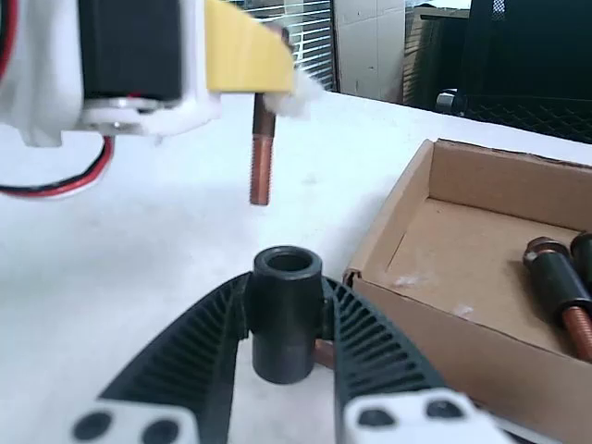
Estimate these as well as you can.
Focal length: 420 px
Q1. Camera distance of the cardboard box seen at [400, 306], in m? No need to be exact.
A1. About 0.15 meters

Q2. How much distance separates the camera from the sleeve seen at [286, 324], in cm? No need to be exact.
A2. About 11 centimeters

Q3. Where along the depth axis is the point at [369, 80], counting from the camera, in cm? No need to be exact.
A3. About 113 centimeters

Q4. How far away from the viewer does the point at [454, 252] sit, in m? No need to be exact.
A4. About 0.23 meters

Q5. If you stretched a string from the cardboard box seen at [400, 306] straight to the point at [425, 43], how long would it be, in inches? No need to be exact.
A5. About 54 inches

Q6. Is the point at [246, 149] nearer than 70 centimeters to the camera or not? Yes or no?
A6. Yes

